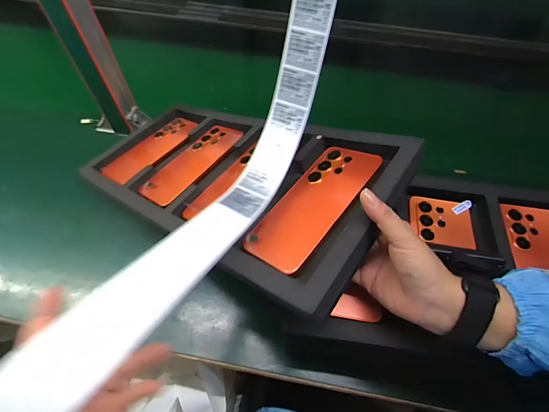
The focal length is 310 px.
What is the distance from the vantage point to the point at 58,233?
0.51 m

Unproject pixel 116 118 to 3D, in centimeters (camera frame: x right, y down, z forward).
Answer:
(-28.1, -15.7, 57.0)

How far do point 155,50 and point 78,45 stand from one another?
55.7cm

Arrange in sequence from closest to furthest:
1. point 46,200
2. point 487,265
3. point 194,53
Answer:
point 487,265
point 46,200
point 194,53

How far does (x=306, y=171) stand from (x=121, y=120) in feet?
1.27

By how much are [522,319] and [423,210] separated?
183mm

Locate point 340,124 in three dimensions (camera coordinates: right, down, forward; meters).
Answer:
(0.324, -0.393, 1.493)

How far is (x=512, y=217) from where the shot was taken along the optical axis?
0.39 meters

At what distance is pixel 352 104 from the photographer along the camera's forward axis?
1.46 metres

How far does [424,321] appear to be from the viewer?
26.1 cm

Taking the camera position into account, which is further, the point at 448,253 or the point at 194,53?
the point at 194,53

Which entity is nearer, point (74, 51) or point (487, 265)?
point (487, 265)

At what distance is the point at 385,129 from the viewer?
1294mm

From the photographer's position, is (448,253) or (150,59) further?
(150,59)

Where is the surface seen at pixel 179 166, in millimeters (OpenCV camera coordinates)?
(-145, -61, 489)

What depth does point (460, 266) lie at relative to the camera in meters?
0.27

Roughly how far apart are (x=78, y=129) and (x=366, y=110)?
1.13 m

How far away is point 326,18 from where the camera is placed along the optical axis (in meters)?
0.30

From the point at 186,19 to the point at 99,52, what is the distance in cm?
47.7

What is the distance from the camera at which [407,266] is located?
0.829ft

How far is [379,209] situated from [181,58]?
92.9 cm

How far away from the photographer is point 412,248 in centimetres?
25.1

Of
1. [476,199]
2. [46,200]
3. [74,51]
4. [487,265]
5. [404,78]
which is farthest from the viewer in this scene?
[404,78]
